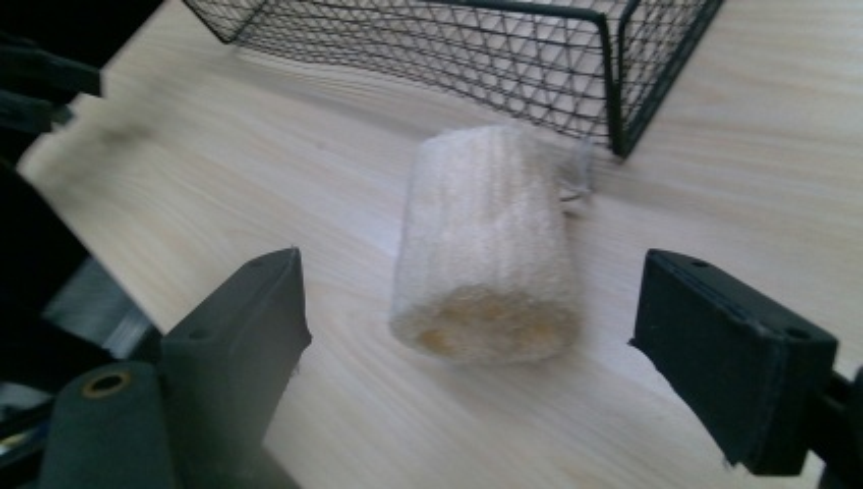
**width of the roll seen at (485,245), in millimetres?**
55 millimetres.

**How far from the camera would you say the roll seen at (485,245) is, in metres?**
0.136 metres.

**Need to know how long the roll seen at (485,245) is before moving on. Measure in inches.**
3.5 inches.

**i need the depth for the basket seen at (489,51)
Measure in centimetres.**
26.5 centimetres.

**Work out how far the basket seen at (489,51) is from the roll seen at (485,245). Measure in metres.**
0.174 metres.

